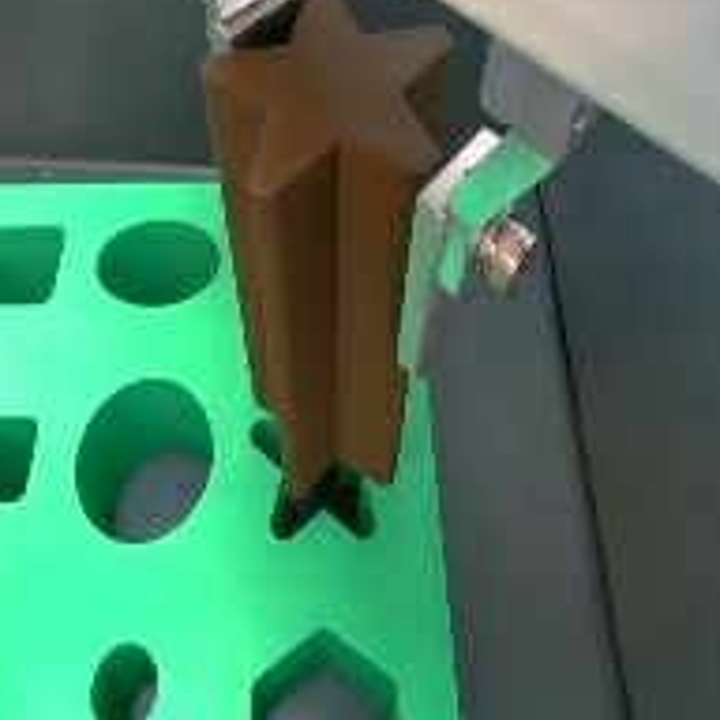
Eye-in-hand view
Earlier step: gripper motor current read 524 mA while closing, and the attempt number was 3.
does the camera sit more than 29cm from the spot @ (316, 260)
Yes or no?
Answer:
No
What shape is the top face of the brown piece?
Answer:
The top face of the brown piece is shaped like a five-pointed star.
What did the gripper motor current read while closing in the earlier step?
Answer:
The gripper motor current read 524 mA while closing.
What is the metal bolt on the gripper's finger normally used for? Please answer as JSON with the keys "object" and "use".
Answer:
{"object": "metal bolt", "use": "fastening parts together"}
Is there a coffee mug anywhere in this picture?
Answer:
No, there isn't one.
